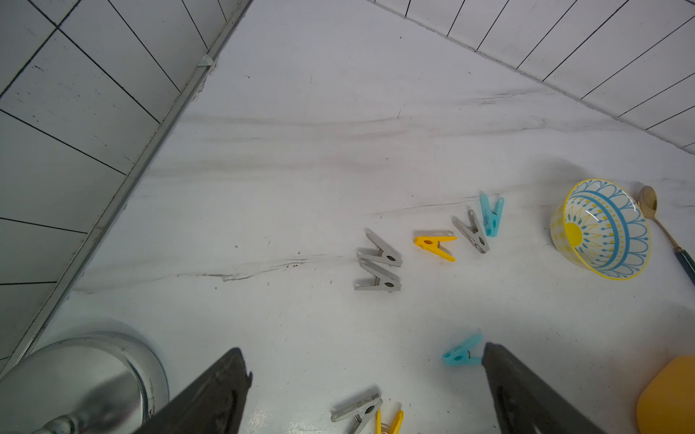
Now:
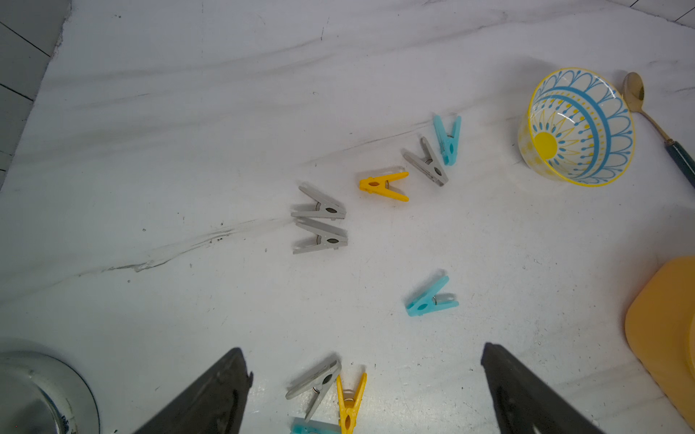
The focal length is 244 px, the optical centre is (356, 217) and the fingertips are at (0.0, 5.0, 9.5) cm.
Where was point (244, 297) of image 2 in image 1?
[307, 320]
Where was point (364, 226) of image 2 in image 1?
[414, 277]
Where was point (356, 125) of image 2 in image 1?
[417, 190]
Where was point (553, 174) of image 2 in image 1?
[579, 261]
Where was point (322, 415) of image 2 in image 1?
out of view
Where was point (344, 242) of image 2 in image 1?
[397, 288]
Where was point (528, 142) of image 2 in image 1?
[561, 232]
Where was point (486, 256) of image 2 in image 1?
[515, 322]
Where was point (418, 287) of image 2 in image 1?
[454, 339]
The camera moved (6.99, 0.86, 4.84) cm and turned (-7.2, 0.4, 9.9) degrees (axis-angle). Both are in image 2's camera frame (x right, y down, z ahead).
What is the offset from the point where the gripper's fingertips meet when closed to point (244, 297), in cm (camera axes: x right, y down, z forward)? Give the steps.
Match in image 1: (307, 320)
Lens distortion: small
Without the rotation = (307, 320) rotated by (7.2, -0.4, -9.9) degrees = (323, 292)
Shift in x = 323 − 244 = 79 px
Pixels from centre = 323 − 356 = -33 px
Depth = (focal length × move right − pixels from centre × move ahead) ÷ shift = (244 × 6.99 − (-33) × 4.84) ÷ 79 = (1705.56 − (-159.72)) ÷ 79 = 1865.28 ÷ 79 = 23.6 cm
Right of the camera ≈ -11.0 cm
Down from the camera ≈ 7.3 cm
Offset = (right, down, depth) − fingertips = (-11.0, 7.3, 23.6) − (0.0, 5.0, 9.5) = (-11.0, 2.3, 14.1) cm
Is that point where the fingertips would close? no
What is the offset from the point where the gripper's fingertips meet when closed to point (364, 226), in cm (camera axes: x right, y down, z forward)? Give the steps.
Match in image 1: (414, 277)
Lens distortion: small
Without the rotation = (414, 277) rotated by (7.2, -0.4, -9.9) degrees = (418, 235)
Shift in x = 418 − 364 = 54 px
Pixels from centre = 418 − 356 = 62 px
Depth = (focal length × move right − pixels from centre × move ahead) ÷ shift = (244 × 6.99 − 62 × 4.84) ÷ 54 = (1705.56 − 300.08) ÷ 54 = 1405.48 ÷ 54 = 26.0 cm
Right of the camera = (x − centre x) × depth ÷ focal length = (364 − 356) × 26.0 ÷ 244 = 0.9 cm
Down from the camera = (y − centre y) × depth ÷ focal length = (226 − 217) × 26.0 ÷ 244 = 1.0 cm
Offset = (right, down, depth) − fingertips = (0.9, 1.0, 26.0) − (0.0, 5.0, 9.5) = (0.9, -4.0, 16.5) cm
Is that point where the fingertips would close? no
